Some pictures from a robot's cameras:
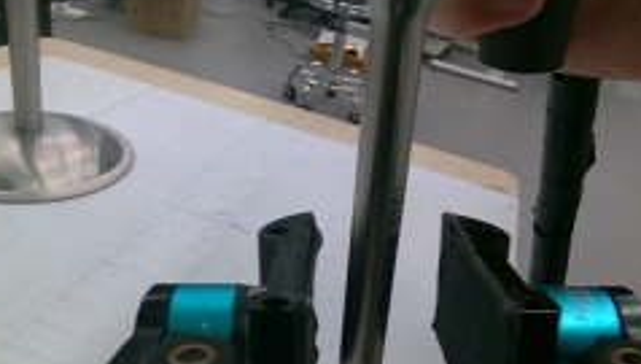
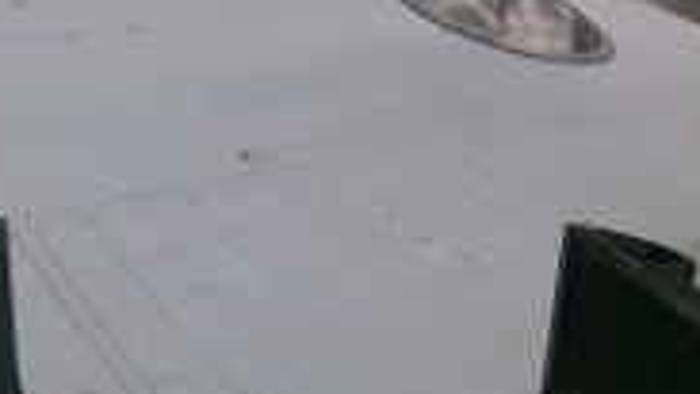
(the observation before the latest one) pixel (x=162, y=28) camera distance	292.5 centimeters
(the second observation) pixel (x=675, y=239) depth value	36.7 centimeters
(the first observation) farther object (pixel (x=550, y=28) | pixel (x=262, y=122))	pixel (x=262, y=122)
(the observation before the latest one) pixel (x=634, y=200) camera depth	232.0 centimeters
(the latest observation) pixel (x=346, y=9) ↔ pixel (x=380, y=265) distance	26.3 centimeters
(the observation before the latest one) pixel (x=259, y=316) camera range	7.7 centimeters
